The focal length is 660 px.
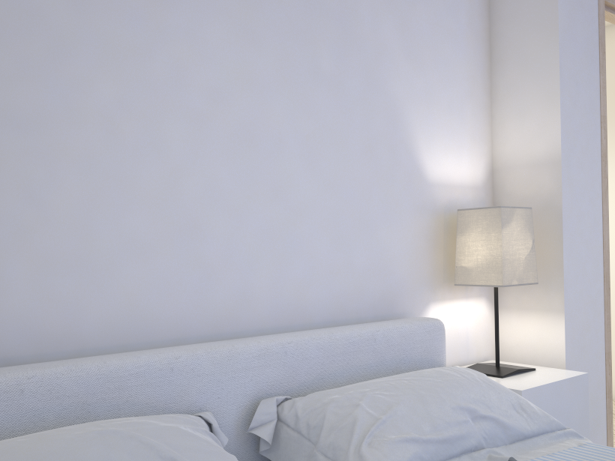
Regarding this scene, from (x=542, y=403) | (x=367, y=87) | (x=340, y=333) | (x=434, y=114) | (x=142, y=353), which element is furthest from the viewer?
(x=434, y=114)

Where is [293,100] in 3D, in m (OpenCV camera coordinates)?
(-0.04, -0.39, 2.02)

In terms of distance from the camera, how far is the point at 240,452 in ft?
5.44

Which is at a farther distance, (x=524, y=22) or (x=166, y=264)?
(x=524, y=22)

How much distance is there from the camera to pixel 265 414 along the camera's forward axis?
165 cm

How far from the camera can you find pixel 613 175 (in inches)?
172

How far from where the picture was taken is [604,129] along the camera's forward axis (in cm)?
259

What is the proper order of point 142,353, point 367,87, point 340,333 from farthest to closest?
point 367,87 > point 340,333 > point 142,353

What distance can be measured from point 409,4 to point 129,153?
3.97ft

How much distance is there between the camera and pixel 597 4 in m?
2.59

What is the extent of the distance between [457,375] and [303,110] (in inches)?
35.9

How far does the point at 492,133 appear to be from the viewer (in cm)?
264

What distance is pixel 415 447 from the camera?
1.52 m

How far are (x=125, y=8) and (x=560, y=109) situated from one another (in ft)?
5.07

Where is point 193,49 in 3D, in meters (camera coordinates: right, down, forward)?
(-0.31, -0.49, 1.82)

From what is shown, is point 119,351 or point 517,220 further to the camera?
point 517,220

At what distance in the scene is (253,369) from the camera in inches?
66.6

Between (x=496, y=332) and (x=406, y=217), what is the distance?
1.72 ft

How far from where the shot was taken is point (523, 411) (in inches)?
71.7

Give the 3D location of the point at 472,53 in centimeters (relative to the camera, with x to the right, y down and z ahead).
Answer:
(64, -68, 258)

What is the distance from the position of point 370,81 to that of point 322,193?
44cm

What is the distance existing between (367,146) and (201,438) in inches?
47.3

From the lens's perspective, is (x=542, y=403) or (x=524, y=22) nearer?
(x=542, y=403)
